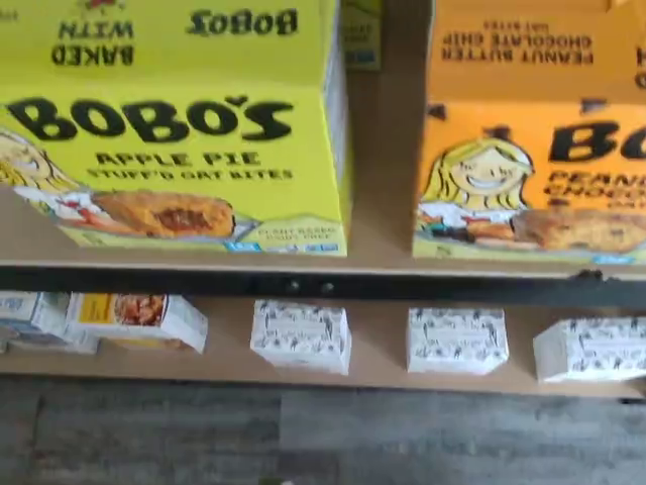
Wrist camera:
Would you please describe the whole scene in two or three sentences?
The camera looks down at a shelving unit holding packaged goods. Large yellow-green and orange Bobo's boxes stand on the upper shelf, while smaller boxes, several of them white with dark patterns, sit on the lower shelf. A grey, wood-look floor is visible below.
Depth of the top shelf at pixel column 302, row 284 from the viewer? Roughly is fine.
Close to 36 cm.
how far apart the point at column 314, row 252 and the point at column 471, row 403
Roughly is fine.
About 75 cm apart.
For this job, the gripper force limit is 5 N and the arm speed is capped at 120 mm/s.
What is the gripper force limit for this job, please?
It is 5 N.
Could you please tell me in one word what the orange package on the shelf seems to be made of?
Cardboard
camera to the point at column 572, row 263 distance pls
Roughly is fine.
I'd say 32 cm.
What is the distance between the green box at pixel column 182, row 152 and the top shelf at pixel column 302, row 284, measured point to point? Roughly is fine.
Just about 14 cm.
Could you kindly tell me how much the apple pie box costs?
I'm sorry, but I can't tell its price from this photo.
